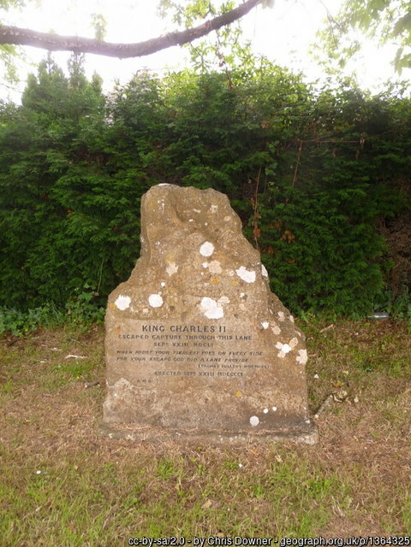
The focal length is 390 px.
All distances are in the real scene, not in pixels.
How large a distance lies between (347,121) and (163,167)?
2.43 metres

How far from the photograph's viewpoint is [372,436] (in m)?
3.09

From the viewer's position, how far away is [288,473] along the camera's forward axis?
8.87ft

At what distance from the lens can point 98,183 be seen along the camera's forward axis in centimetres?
520

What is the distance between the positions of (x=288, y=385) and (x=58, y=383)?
2.39 m

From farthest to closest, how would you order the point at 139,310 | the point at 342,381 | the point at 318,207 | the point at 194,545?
the point at 318,207, the point at 342,381, the point at 139,310, the point at 194,545

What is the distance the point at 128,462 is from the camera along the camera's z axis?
283 centimetres

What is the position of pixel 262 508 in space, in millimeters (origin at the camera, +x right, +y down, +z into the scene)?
(353, 1459, 2441)

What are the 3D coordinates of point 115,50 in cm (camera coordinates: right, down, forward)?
(-98, -242, 427)

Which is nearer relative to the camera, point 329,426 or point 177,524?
point 177,524

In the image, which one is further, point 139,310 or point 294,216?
point 294,216

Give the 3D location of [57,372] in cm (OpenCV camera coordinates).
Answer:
(-162, 109, 432)

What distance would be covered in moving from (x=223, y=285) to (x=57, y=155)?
3369mm

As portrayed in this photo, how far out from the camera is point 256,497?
2.52m

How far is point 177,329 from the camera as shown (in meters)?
3.18

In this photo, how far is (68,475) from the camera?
2699 mm

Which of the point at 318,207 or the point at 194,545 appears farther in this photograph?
the point at 318,207

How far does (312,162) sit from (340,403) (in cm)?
309

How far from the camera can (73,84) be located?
6.86 metres

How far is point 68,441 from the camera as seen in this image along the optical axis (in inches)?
121

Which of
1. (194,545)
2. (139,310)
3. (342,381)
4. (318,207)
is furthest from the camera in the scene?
(318,207)

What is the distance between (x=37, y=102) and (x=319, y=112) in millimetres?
4195

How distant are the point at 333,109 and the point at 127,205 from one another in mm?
2939
